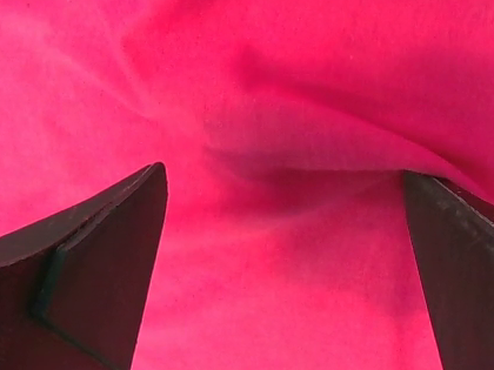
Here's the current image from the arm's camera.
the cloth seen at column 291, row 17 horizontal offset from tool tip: 2 mm right
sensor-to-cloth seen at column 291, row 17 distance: 138 mm
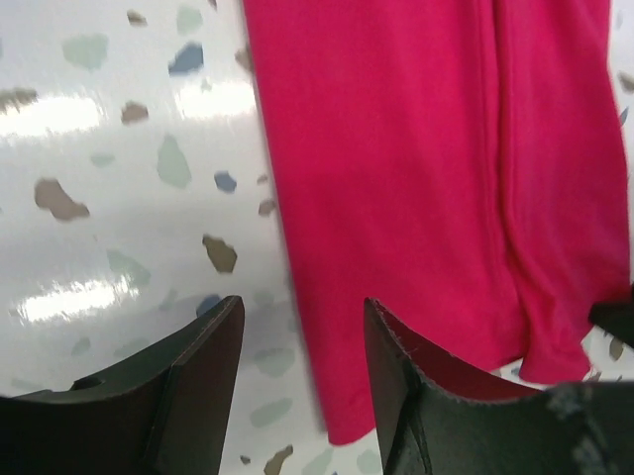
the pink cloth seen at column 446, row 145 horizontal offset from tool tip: 69 mm right
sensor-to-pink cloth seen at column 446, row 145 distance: 190 mm
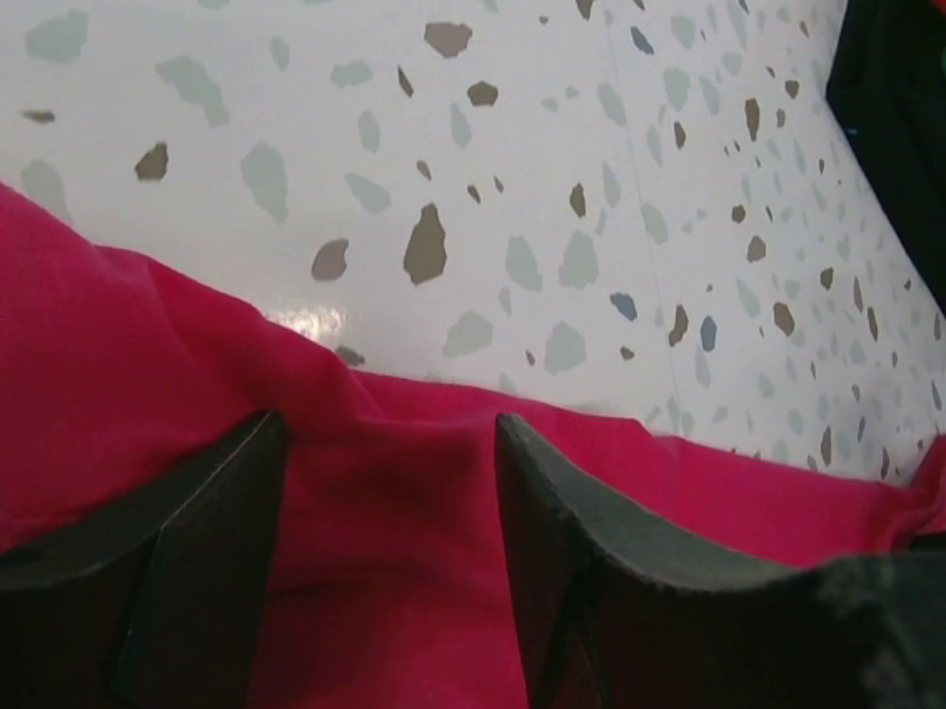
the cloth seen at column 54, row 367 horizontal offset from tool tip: 59 mm left
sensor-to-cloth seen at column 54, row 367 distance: 117 mm
